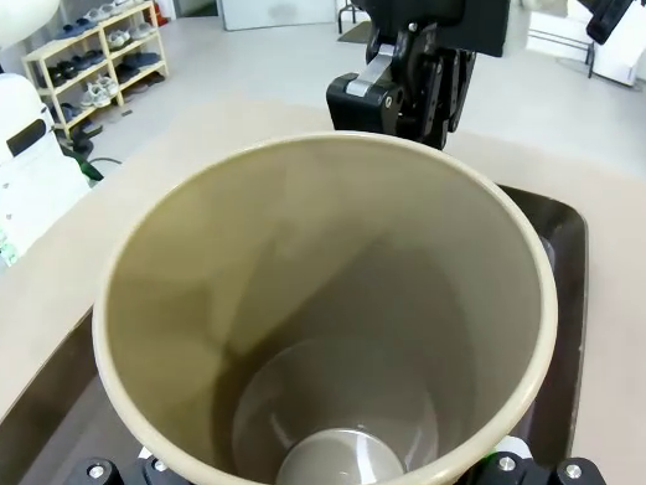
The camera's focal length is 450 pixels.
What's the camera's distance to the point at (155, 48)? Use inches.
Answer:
116.9
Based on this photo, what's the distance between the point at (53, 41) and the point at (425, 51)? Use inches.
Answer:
116.8
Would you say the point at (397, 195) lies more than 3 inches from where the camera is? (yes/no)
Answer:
Yes.
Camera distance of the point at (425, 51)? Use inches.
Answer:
7.9
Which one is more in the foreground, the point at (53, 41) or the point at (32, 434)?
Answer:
point at (32, 434)
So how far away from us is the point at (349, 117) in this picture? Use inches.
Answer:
7.8
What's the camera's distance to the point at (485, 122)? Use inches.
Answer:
87.6
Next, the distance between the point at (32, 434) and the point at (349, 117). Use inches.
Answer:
9.9
